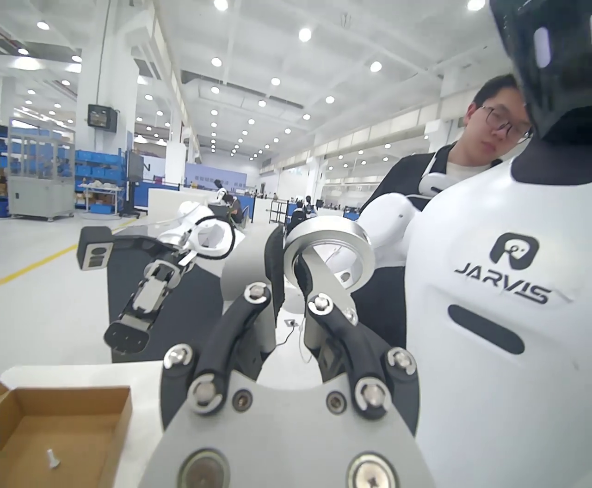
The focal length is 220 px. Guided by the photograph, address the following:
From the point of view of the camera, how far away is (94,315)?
1848mm

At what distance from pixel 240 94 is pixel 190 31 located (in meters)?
2.252

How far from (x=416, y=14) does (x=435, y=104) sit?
242.7cm

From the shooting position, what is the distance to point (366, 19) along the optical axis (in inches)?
139.45

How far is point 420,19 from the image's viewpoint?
3319 millimetres

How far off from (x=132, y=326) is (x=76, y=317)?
85.92 inches

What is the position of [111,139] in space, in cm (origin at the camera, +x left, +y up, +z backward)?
(393.9, 238.9, -468.5)

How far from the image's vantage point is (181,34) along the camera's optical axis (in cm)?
456.9

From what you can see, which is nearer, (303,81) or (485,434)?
(485,434)

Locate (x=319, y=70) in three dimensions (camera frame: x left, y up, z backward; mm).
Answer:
(-722, 4166, -5045)

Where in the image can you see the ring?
(334, 231)

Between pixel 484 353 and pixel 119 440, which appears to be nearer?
pixel 484 353

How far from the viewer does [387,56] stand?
4324 millimetres

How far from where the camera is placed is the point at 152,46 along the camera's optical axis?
4298 mm

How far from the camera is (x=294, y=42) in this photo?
439.2 centimetres

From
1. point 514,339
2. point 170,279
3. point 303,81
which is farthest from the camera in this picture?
point 303,81

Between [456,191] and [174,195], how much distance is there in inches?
43.73

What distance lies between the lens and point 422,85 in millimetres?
4890
